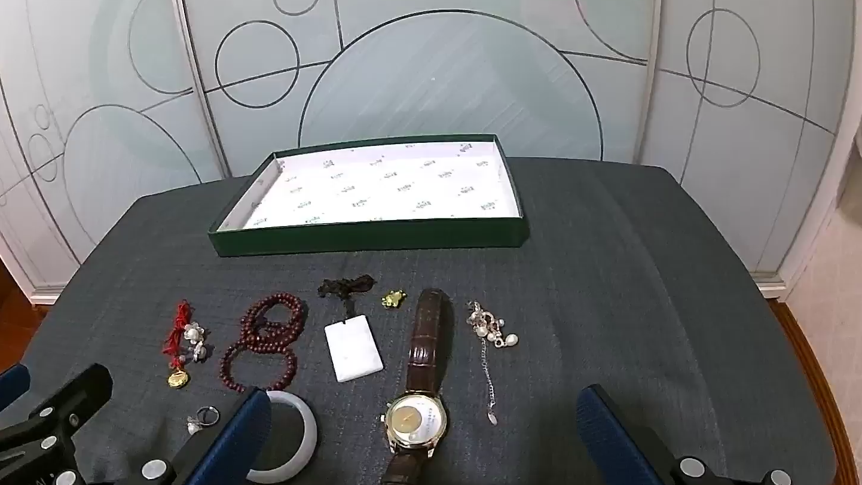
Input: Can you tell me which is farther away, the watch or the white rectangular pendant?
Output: the white rectangular pendant
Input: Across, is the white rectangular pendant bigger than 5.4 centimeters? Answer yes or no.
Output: no
